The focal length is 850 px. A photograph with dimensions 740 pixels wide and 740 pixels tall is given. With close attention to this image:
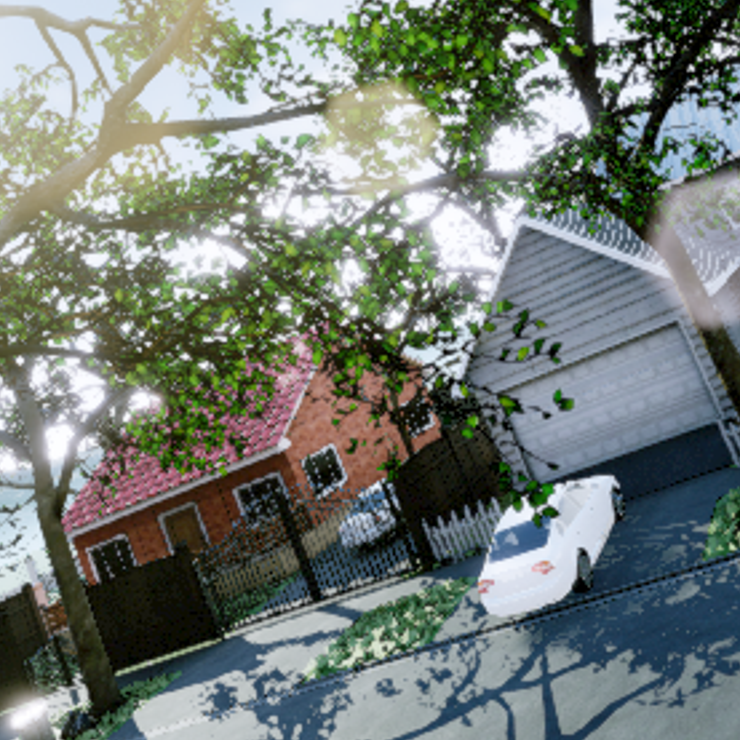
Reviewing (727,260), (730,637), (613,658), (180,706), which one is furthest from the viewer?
(727,260)

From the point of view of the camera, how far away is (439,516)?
2104 cm

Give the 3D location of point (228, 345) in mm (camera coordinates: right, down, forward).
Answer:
(-1696, -410, 11561)

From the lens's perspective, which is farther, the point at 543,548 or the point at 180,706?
the point at 180,706

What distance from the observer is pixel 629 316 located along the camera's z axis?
19.5 meters

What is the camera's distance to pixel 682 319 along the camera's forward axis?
745 inches

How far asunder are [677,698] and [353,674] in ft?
26.4

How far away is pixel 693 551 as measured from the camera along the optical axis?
14.6 meters

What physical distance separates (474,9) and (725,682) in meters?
12.2

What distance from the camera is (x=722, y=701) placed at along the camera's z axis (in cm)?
1004

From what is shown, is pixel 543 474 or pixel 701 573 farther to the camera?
pixel 543 474

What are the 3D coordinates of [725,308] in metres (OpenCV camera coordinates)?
(9.45, -1.57, 21.60)

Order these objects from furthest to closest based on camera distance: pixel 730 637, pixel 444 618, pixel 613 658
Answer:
pixel 444 618
pixel 613 658
pixel 730 637

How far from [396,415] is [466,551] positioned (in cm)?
420

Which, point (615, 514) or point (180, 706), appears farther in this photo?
point (180, 706)

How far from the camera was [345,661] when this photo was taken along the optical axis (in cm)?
1791

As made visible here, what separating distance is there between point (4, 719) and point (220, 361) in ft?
70.0

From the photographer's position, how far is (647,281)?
19.1m

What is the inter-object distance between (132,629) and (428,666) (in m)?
12.8

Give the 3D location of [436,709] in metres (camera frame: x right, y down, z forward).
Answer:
(1.16, 4.83, 14.00)

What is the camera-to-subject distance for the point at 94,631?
925 inches

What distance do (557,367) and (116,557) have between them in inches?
786

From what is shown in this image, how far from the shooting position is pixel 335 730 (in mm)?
15290
